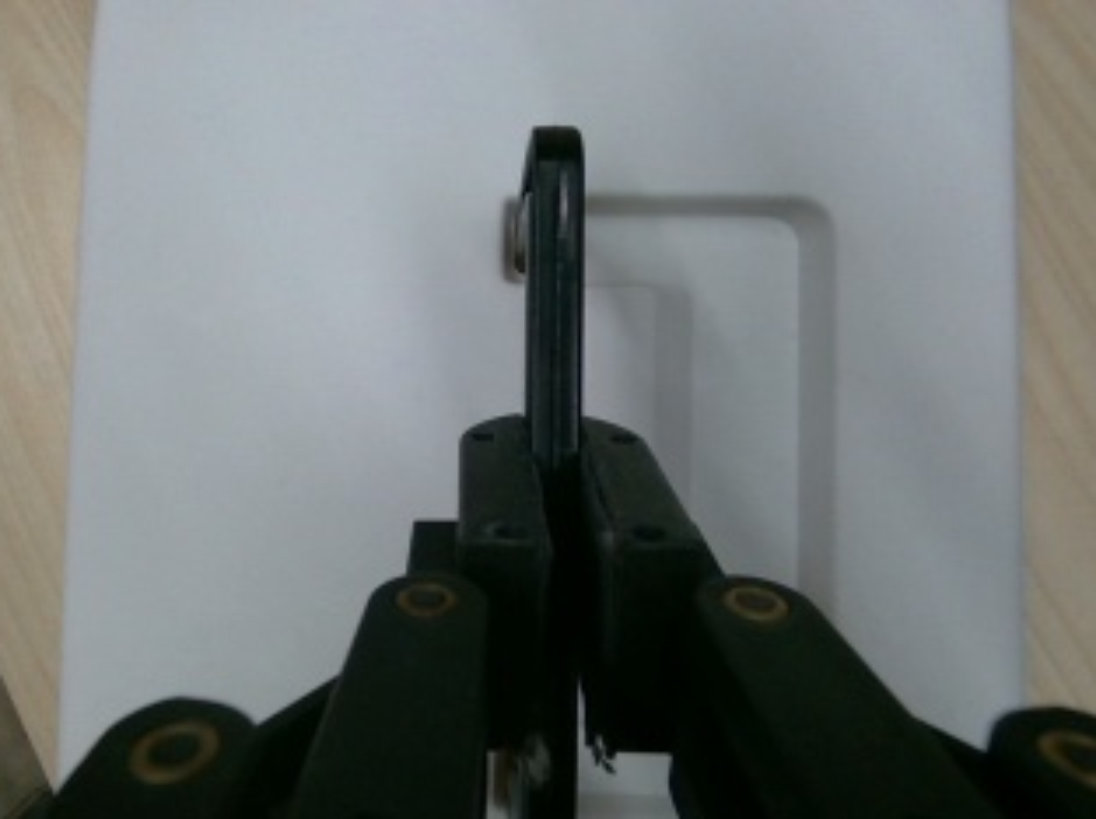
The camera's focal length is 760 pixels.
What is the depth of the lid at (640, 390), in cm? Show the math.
Actual size ≈ 22.5 cm
Opposite edges: (75, 390), (1013, 390)
Size in pixels = 1013 − 75 = 938 px
Distance = focal length × actual size / size in pixels = 760 × 22.5 / 938 = 18.2 cm
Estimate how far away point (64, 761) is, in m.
0.182
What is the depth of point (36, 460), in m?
0.187
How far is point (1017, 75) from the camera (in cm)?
18.1
